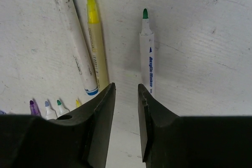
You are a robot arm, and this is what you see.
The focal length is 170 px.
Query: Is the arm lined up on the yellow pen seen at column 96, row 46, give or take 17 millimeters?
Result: no
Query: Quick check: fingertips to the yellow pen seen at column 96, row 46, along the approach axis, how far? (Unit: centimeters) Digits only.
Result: 3.3
